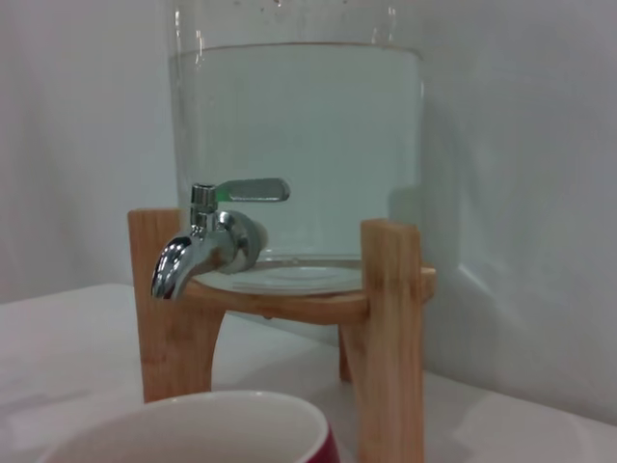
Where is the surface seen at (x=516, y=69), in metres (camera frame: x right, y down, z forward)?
(0.136, -0.111, 0.398)

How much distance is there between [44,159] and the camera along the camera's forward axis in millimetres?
861

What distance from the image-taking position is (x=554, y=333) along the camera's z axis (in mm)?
411

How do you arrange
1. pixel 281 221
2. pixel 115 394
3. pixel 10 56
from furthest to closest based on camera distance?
1. pixel 10 56
2. pixel 115 394
3. pixel 281 221

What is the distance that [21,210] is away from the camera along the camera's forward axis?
92.2 cm

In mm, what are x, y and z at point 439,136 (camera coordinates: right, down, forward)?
(94, -74, 444)

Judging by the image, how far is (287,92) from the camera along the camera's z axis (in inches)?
11.96

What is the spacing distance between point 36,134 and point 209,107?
65.3 centimetres

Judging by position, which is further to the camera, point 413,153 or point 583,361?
point 583,361

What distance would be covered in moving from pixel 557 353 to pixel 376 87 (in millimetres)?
233

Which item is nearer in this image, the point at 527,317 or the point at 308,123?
the point at 308,123

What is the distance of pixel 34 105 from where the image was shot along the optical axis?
854 mm

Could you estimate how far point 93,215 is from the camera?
2.681 ft

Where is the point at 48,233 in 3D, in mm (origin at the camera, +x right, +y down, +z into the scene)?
(-403, -1, 891)

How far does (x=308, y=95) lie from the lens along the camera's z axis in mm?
305

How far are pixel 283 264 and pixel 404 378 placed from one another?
0.09 metres

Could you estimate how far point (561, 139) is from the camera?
0.39 meters

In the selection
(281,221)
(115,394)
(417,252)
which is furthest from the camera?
(115,394)

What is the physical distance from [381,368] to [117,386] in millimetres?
255

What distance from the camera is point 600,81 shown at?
14.36 inches

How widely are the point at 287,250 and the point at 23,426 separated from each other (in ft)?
0.77

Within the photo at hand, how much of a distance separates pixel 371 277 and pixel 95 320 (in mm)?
439

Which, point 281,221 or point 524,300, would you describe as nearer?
point 281,221
